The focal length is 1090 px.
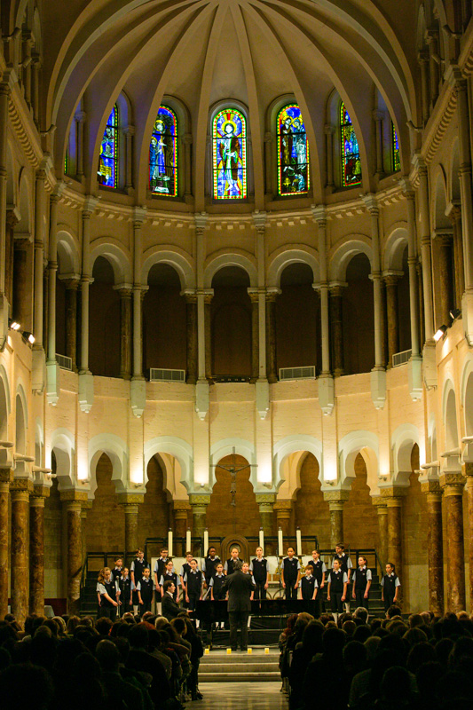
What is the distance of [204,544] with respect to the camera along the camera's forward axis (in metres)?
27.4

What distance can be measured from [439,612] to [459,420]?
595 centimetres

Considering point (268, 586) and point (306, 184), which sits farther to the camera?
point (306, 184)

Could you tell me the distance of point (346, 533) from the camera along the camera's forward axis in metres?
35.2

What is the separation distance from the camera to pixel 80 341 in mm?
31250

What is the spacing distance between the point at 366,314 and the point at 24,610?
50.4 ft

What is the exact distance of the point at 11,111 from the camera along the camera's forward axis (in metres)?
23.6

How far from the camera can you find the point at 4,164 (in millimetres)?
22422

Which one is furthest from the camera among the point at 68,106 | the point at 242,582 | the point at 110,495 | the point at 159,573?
the point at 110,495

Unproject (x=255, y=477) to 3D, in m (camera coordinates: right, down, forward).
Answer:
(0.55, 3.60, 32.06)

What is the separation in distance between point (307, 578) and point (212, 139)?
52.3 feet

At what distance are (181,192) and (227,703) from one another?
818 inches

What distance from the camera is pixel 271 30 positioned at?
31812mm

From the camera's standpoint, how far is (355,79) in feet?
104

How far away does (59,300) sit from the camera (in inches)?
1346

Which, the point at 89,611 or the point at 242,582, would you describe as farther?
the point at 89,611

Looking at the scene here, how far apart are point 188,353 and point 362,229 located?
638 centimetres

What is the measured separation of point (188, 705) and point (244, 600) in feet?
18.3

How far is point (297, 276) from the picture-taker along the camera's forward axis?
3566cm

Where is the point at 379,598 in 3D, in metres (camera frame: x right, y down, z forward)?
(3.82, 6.51, 29.02)

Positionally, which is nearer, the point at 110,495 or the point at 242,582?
the point at 242,582

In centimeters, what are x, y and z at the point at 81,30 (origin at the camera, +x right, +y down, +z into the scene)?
(-412, -860, 2878)

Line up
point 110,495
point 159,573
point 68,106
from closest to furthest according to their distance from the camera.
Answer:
point 159,573, point 68,106, point 110,495
